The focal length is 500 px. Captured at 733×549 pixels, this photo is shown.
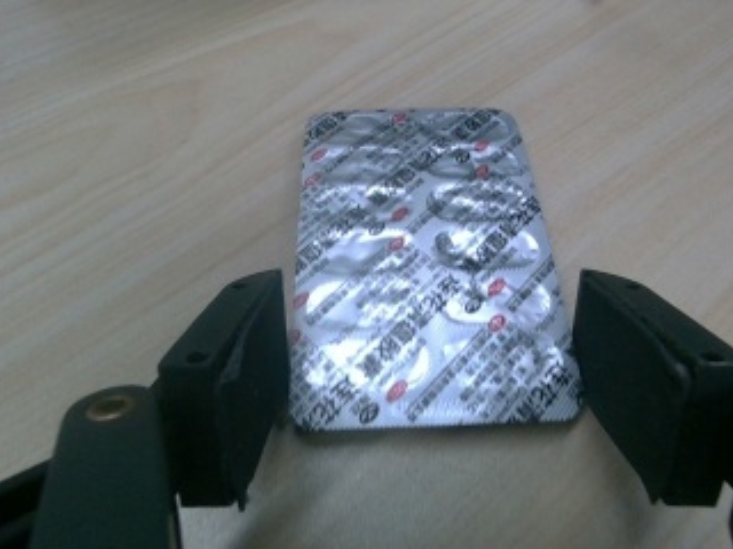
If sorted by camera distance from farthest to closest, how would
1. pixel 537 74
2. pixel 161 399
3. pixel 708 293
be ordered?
1. pixel 537 74
2. pixel 708 293
3. pixel 161 399

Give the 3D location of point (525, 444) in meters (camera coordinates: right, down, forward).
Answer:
(0.032, 0.034, 0.098)

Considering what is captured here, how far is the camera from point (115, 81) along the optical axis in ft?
0.515

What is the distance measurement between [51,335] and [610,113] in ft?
0.525

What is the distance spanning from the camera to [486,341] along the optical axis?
0.089 metres

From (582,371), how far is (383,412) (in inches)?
1.49

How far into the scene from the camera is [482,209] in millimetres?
101

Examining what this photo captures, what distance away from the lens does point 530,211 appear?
10.2 centimetres

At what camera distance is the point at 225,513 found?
0.306 feet

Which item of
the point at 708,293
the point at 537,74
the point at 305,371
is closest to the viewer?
the point at 305,371

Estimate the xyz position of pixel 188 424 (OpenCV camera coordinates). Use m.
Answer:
(-0.023, 0.020, 0.066)

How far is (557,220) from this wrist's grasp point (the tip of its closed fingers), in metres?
0.044

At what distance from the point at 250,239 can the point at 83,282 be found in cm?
4.0

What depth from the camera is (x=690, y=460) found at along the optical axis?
0.217 ft

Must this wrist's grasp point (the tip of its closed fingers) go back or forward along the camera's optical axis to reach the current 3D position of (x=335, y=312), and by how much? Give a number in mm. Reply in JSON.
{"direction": "back", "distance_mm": 20}

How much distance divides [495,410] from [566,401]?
0.046 ft

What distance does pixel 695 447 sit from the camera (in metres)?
0.065

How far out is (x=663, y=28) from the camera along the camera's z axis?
0.549 ft

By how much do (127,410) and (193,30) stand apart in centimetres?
14.8

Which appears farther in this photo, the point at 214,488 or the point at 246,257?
the point at 246,257

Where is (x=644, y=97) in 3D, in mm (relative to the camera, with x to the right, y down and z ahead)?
(86, -55, 150)

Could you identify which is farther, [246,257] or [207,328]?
[246,257]

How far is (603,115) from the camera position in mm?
146

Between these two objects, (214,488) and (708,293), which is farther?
(708,293)

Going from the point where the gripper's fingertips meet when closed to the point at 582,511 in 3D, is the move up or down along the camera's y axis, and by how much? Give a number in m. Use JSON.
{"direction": "down", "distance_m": 0.037}

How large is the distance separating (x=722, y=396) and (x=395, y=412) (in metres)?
0.054

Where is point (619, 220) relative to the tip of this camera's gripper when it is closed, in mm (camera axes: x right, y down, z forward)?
(52, -21, 13)
